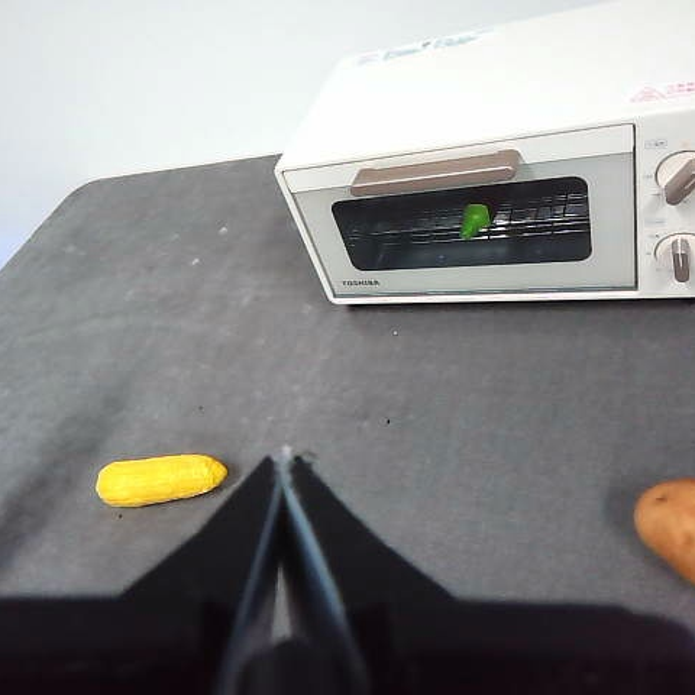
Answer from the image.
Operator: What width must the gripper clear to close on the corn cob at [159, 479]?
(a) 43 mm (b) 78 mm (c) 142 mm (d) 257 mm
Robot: (a)
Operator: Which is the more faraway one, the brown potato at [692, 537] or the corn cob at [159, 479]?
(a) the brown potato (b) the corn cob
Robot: (b)
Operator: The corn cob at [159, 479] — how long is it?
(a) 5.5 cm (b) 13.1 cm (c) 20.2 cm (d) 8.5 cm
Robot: (b)
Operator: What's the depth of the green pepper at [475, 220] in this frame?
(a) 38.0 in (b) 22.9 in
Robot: (b)
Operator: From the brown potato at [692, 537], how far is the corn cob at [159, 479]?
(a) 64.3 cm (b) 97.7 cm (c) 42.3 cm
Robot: (c)
